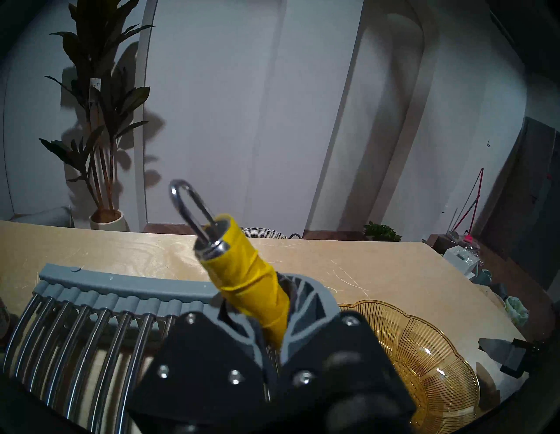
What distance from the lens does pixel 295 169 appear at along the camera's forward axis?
1.567 metres

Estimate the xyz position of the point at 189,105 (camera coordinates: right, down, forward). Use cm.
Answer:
(-57.7, -74.7, 136.5)

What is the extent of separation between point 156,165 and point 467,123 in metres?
2.842

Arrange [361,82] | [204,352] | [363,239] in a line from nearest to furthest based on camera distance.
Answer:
[204,352], [361,82], [363,239]

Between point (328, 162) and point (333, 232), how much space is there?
72.7 cm

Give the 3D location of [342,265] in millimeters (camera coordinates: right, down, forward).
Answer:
(124, 91, 385)

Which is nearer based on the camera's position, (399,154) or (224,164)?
(224,164)

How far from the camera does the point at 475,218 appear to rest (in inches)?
110.34

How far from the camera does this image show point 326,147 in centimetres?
154.3

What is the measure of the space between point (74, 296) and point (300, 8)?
163.2 cm

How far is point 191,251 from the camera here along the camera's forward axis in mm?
340

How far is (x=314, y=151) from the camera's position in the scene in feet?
5.031

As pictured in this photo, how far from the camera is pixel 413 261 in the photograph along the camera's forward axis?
1.454 ft

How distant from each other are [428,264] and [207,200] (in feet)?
5.162

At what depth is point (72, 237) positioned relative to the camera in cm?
29.8

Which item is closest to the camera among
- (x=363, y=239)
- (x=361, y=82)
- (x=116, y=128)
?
(x=116, y=128)

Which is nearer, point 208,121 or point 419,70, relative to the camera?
point 208,121

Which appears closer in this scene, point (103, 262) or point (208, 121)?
point (103, 262)

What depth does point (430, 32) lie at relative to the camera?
1347 mm

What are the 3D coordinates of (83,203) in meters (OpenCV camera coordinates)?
(-1.313, -0.080, 1.274)

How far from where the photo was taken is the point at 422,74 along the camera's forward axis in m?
1.557

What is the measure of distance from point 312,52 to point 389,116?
3.099ft

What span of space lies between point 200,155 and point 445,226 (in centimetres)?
321.0
